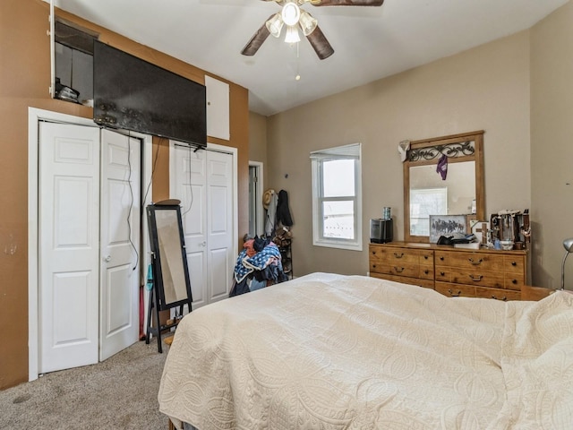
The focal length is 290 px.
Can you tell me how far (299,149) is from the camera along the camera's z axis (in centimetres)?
453

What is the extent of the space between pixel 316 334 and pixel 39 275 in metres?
2.28

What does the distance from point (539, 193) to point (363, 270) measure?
2.02m

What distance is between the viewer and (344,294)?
171 cm

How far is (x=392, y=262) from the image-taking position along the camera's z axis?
310 cm

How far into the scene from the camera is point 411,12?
2408 mm

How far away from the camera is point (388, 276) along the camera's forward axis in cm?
313

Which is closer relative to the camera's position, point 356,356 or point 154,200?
point 356,356

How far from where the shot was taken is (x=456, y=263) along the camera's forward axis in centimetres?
268

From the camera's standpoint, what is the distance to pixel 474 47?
2.94 m

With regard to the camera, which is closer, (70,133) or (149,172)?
(70,133)

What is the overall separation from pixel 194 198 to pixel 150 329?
143cm

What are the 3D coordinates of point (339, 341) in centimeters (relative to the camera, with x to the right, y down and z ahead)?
(22, 52, 116)

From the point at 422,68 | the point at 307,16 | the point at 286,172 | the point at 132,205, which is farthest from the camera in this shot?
the point at 286,172

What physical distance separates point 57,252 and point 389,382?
2586mm

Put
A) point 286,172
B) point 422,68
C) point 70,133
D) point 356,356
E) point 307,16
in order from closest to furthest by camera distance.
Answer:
point 356,356 → point 307,16 → point 70,133 → point 422,68 → point 286,172

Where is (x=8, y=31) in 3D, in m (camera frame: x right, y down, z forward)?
(-2.05, -1.35, 2.10)

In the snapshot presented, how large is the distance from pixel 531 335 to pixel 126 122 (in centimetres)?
306

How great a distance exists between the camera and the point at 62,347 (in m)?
2.31

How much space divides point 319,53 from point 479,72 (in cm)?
186

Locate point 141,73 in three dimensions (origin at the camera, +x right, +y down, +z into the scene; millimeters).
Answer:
(-1352, -1319, 2666)

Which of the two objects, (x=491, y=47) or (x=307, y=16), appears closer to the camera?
(x=307, y=16)

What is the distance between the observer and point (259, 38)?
2.14 meters
